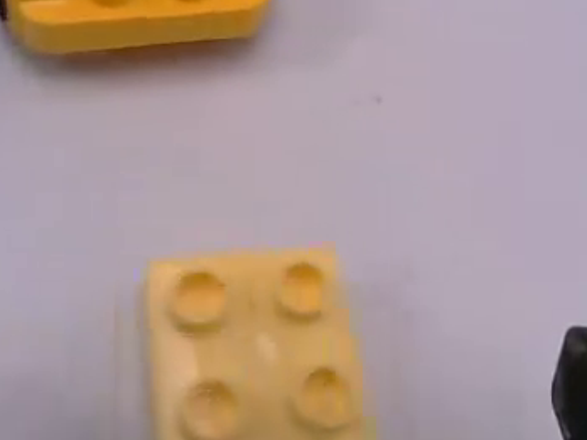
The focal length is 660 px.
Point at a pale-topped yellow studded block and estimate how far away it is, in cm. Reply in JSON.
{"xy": [263, 423], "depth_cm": 9.7}
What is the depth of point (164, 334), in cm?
10.1
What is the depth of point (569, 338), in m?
0.09
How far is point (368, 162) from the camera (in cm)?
14.6
